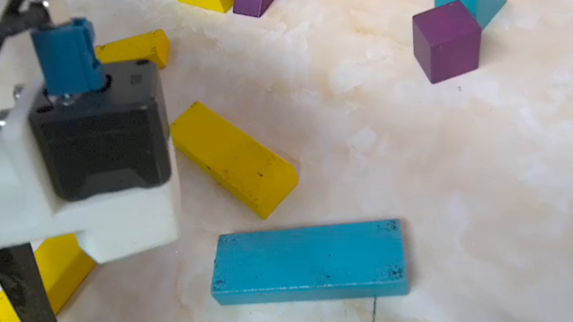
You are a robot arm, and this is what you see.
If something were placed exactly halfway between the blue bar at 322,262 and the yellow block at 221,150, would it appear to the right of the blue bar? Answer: No.
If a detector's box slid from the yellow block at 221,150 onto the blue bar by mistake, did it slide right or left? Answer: Right.
